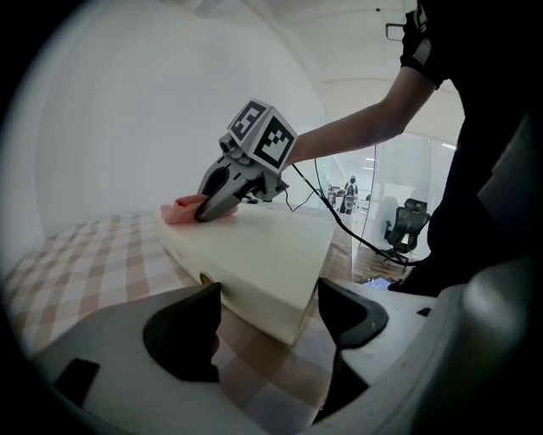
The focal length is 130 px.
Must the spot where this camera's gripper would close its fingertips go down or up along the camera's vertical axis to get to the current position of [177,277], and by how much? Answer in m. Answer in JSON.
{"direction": "down", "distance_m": 0.026}

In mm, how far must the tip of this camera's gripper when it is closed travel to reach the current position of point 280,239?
47

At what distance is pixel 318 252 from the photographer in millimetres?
128

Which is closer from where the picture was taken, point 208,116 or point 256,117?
point 256,117

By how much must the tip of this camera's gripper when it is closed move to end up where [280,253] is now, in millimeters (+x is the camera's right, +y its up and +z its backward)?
(0, 18, -12)

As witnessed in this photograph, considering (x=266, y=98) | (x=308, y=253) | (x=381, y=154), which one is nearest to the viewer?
(x=308, y=253)

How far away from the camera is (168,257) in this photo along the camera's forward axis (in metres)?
0.17

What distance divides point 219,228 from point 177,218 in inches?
2.79

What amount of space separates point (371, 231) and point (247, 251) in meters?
3.37

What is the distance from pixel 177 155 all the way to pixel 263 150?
54.0 centimetres

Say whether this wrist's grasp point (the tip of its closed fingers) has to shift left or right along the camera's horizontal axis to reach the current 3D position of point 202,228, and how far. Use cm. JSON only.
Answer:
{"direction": "left", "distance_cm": 10.0}

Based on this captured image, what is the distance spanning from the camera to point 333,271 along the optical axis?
19.0cm

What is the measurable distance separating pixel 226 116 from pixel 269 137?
697mm

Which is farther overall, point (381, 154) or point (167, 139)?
point (381, 154)

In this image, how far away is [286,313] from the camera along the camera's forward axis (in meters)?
0.08

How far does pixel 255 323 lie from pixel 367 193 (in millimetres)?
3449

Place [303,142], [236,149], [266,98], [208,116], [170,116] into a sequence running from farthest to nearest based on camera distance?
1. [266,98]
2. [208,116]
3. [170,116]
4. [303,142]
5. [236,149]

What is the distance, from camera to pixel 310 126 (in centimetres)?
154.1

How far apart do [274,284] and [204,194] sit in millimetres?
177

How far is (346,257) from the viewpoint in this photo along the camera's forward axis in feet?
0.79

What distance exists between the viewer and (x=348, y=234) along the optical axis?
38.3 cm

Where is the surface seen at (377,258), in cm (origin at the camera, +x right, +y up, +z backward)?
(215.7, -83.6, -210.6)

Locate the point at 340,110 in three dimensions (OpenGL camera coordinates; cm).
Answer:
(135.9, 212.1, -191.9)

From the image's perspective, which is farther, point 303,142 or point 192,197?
point 303,142

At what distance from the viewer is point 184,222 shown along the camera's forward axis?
0.562ft

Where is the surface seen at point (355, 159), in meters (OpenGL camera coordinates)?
(2.098, 1.463, -2.708)

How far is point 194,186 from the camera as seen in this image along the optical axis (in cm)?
55.4
